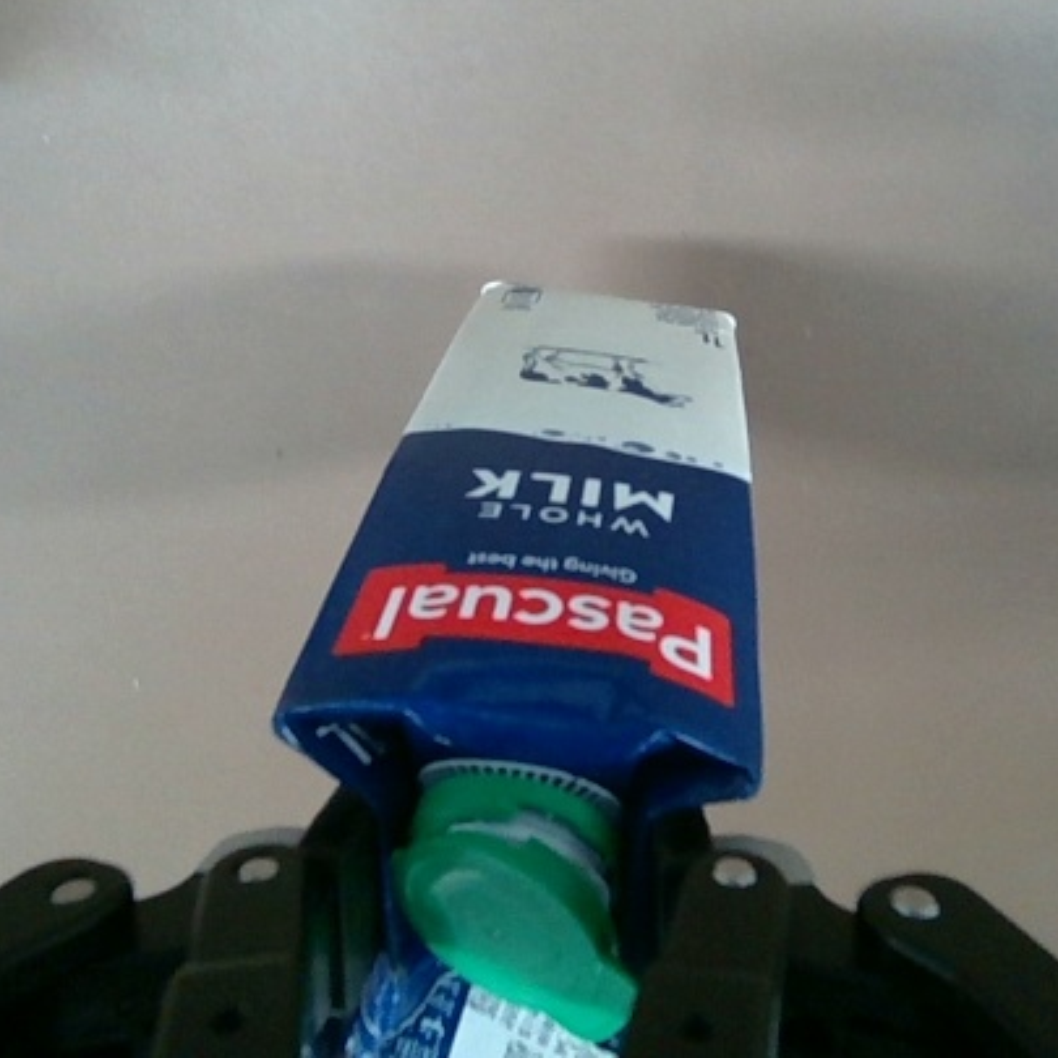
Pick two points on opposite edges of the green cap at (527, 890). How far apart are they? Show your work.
Actual size ≈ 3.1 cm
Opposite edges: (489, 991), (571, 779)
Size in the image = √((571 - 489)² + (991 - 779)²) = 227 px
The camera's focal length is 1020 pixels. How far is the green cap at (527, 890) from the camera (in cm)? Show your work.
Distance from the camera = focal length · actual size / size in the image = 1020 · 3.1 / 227 = 13.9 cm
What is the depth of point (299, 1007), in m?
0.09
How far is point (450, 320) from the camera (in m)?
0.44
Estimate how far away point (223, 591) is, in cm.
49.1
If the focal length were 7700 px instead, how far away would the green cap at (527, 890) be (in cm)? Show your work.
Distance from the camera = focal length · actual size / size in the image = 7700 · 3.1 / 227 = 105.2 cm
